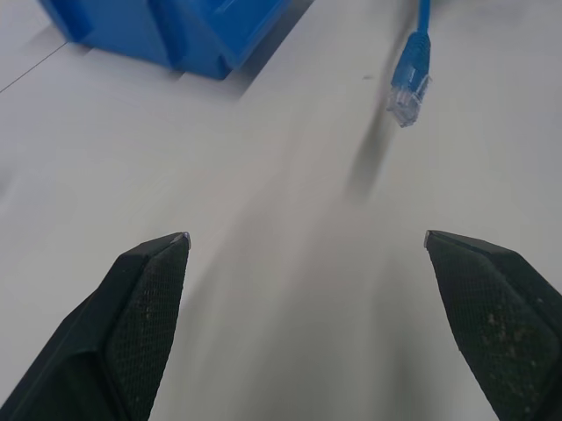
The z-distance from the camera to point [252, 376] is 4.9 inches.
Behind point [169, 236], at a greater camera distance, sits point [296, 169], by 3.3 inches.
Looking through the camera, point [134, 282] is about 2.7 inches away.
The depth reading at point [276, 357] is 5.1 inches.
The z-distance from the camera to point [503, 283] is 2.7 inches.
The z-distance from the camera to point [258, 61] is 9.2 inches.
